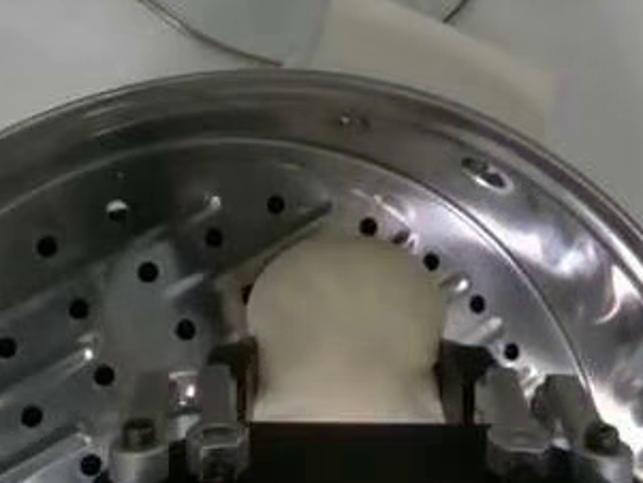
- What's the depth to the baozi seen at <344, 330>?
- Looks like 22.5 cm.
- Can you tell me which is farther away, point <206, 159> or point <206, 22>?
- point <206, 22>
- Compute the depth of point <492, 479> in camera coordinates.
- That's 15.4 cm.
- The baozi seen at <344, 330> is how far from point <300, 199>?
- Roughly 5.5 cm in a straight line.
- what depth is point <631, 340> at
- Approximately 22.7 cm.
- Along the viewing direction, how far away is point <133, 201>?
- The camera is 24.6 cm from point <133, 201>.
